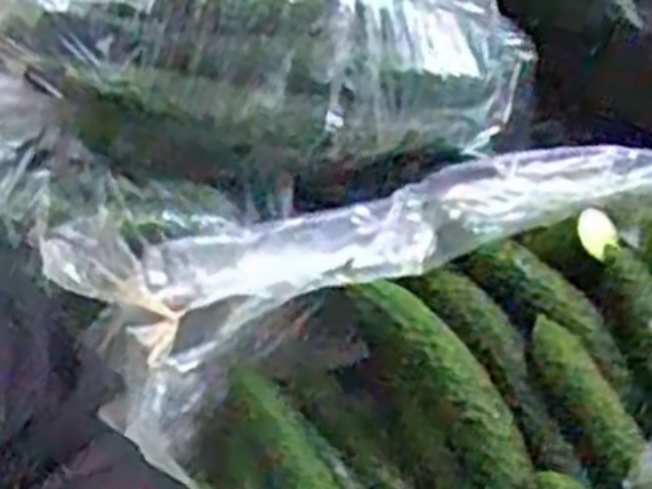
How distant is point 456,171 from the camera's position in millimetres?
796

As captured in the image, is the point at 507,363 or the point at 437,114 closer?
the point at 507,363

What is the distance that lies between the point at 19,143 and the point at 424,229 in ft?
0.902

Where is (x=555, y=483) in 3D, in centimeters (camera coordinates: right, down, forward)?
(13.2, 13.9, 66.4)

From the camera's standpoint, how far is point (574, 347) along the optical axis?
705mm

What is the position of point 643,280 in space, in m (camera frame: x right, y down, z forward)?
(0.191, 0.023, 0.709)

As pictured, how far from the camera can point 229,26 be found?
698mm

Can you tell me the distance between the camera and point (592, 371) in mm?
693

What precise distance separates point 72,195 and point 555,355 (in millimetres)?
317

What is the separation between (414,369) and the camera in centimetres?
72.5

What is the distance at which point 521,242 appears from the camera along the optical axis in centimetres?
78.4

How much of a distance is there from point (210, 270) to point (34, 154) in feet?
0.527

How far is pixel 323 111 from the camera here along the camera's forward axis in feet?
2.427

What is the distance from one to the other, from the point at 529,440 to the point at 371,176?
20.3 cm

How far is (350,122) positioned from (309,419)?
19.6cm

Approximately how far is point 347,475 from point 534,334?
5.80 inches

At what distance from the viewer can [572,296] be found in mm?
732

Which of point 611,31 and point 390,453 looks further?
point 611,31

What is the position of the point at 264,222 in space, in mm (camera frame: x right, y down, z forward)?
(-40, -14, 730)

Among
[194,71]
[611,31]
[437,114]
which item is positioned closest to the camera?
[194,71]

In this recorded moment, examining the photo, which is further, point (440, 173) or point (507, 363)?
point (440, 173)

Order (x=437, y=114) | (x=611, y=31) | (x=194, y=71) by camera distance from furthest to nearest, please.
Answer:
(x=611, y=31) → (x=437, y=114) → (x=194, y=71)

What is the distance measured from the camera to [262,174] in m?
0.751
